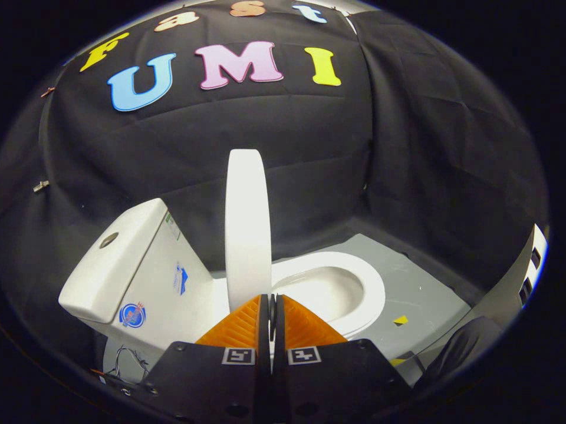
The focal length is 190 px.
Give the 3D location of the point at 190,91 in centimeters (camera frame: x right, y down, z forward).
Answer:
(-35.5, -55.8, 55.4)

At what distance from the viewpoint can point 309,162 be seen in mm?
883

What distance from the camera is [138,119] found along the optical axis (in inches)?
20.66

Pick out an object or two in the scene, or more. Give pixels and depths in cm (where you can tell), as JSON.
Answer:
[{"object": "toilet lid", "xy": [247, 229]}, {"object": "open bowl", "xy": [338, 288]}, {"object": "cistern", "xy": [125, 265], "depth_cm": 18.2}, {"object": "seat ring", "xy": [361, 277]}]

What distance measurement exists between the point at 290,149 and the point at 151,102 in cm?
66.3

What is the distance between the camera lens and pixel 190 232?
2.766ft

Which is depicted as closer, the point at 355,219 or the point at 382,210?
the point at 382,210

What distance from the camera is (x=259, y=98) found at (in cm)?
66.3

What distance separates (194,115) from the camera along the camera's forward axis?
61.2 centimetres

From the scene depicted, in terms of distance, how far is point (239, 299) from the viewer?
128mm

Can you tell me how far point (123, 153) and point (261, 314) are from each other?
870mm

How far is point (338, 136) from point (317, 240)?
2.223ft

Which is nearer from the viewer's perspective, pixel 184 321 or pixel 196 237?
pixel 184 321

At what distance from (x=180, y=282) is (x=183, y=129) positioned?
647 millimetres

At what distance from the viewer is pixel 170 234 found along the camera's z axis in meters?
0.366

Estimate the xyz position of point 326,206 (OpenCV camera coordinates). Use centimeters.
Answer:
(24.4, -3.3, 105.1)

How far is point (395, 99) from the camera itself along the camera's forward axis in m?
0.724

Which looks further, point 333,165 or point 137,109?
point 333,165
